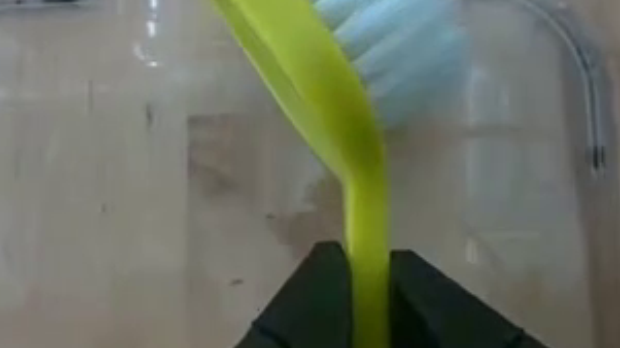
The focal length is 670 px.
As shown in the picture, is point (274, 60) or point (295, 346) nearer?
point (295, 346)

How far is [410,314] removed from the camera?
0.083 metres

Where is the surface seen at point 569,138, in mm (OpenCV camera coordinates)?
(54, -7, 139)

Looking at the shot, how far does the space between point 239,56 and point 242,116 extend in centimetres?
1.3

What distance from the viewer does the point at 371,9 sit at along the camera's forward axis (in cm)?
11.3

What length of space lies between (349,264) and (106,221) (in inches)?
2.55

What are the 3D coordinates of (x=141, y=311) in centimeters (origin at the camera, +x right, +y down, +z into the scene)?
(-3.5, 2.9, 13.9)

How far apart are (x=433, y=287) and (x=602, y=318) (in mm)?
66

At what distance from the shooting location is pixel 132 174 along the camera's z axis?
141mm

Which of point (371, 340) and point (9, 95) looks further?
point (9, 95)

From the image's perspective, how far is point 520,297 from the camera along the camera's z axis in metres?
0.137

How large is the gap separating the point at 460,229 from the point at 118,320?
74mm

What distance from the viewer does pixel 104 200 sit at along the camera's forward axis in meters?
0.141

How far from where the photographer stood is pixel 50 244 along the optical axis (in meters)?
0.141

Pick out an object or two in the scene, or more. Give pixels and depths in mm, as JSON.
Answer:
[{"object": "yellow brush", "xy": [340, 75], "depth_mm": 108}]

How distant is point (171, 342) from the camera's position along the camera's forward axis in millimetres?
138

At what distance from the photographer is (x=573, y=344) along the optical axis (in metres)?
0.136

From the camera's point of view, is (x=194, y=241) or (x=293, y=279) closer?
(x=293, y=279)
